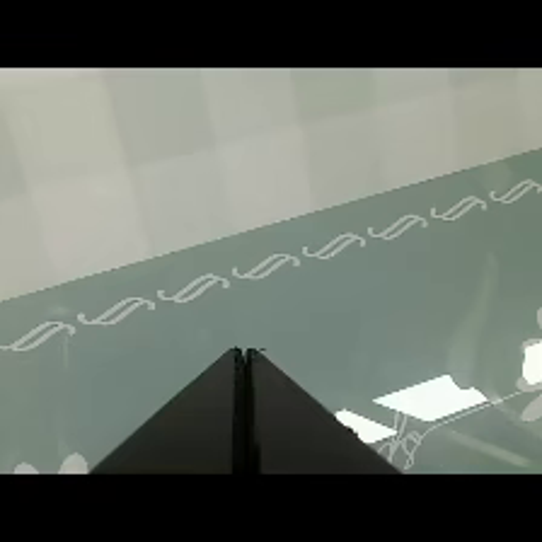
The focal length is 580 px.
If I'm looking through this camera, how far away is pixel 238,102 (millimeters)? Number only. 252
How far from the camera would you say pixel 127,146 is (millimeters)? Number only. 242
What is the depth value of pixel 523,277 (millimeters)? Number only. 321
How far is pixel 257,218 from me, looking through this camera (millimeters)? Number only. 266
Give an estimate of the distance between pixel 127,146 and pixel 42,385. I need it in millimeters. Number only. 109
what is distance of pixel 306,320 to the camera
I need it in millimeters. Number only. 285
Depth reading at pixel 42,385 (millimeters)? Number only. 252
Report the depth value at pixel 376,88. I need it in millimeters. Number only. 270
